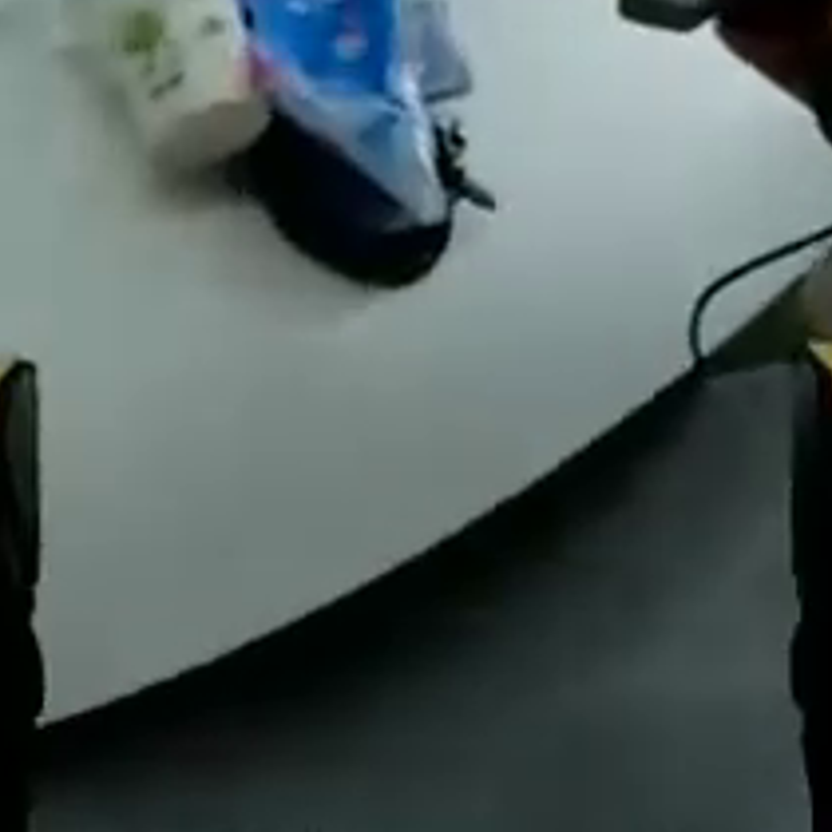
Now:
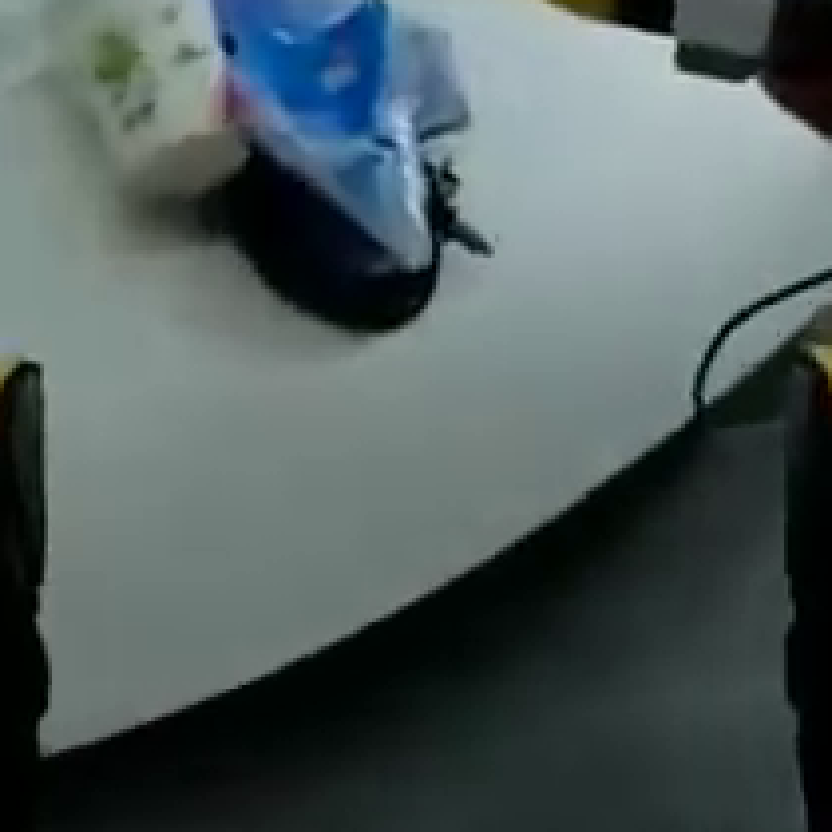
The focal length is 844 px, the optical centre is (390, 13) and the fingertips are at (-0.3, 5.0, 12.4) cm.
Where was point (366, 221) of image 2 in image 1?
[383, 179]
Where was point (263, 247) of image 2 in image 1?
[286, 207]
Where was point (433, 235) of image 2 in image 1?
[446, 192]
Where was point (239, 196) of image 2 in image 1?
[262, 158]
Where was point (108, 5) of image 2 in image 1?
out of view
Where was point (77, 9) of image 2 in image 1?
out of view
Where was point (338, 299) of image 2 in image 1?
[357, 255]
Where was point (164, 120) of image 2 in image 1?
[191, 89]
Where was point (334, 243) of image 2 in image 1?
[353, 202]
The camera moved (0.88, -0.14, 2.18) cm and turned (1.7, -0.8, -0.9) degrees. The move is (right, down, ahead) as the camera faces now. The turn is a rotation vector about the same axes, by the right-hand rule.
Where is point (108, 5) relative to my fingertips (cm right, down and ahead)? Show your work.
Match in image 1: out of view, so can't triangulate
Estimated depth ≈ 32.9 cm
Right of the camera ≈ -11.4 cm
Down from the camera ≈ -0.3 cm
Offset = (right, down, depth) - fingertips = (-11.4, -0.3, 32.9) - (-0.3, 5.0, 12.4) = (-11.1, -5.3, 20.5) cm
Between the fingers? no
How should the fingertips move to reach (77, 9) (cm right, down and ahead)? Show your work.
Match in image 1: out of view, so can't triangulate
Estimated depth ≈ 34.1 cm
Right of the camera ≈ -13.3 cm
Down from the camera ≈ -0.2 cm
Offset = (right, down, depth) - fingertips = (-13.3, -0.2, 34.1) - (-0.3, 5.0, 12.4) = (-13.0, -5.2, 21.7) cm
Between the fingers? no
